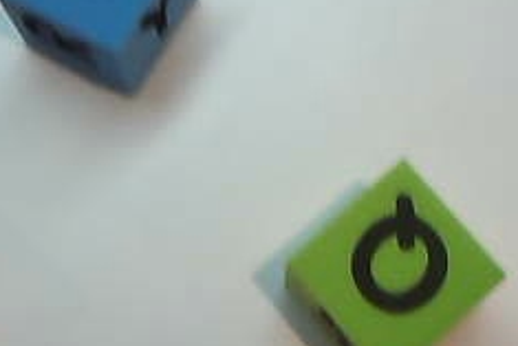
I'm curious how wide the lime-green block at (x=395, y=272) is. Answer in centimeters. I'd estimate 5.3 cm.
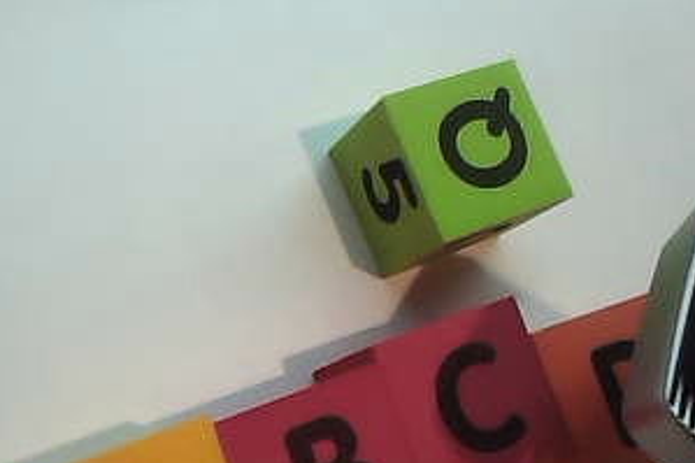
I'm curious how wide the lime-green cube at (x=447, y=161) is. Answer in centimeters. I'd estimate 6.8 cm.
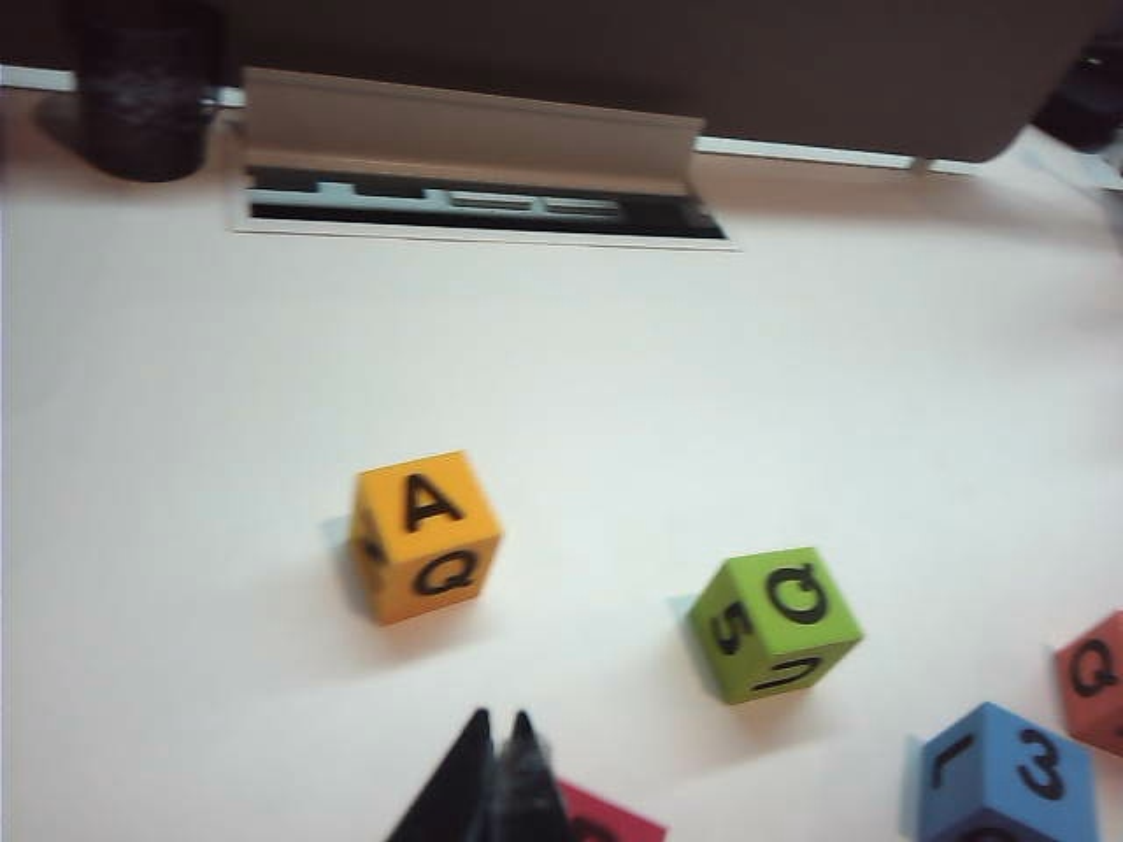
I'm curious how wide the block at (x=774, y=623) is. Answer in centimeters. I'd estimate 7.0 cm.
